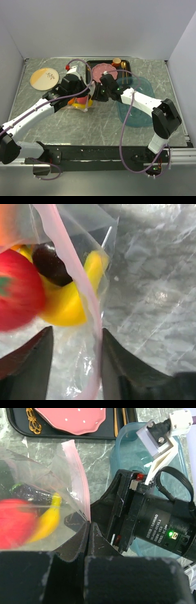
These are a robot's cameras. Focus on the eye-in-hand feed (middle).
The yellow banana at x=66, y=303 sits 0.041 metres from the gripper's fingertips.
